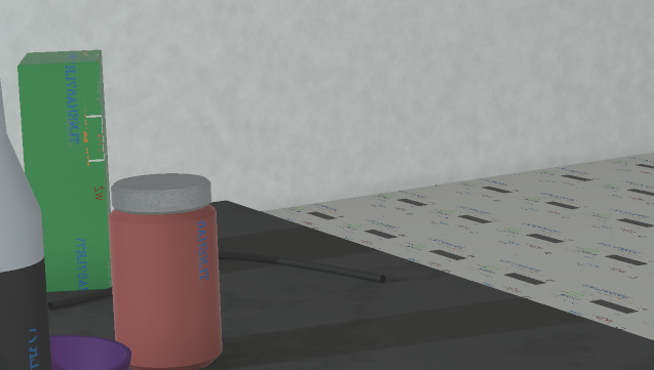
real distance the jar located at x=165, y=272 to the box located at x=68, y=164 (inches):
9.5
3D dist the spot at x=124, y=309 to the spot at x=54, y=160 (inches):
9.1
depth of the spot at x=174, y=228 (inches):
36.4
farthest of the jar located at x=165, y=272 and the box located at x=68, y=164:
box
